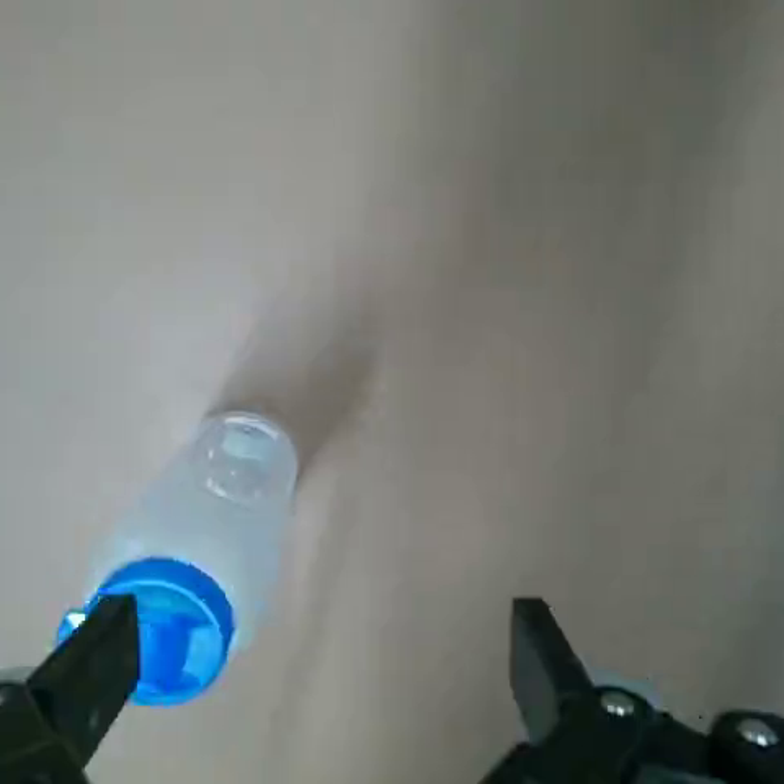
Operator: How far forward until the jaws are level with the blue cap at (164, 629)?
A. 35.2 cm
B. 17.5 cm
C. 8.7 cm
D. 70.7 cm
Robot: C
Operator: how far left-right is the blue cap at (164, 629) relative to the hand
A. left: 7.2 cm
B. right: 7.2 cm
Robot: A
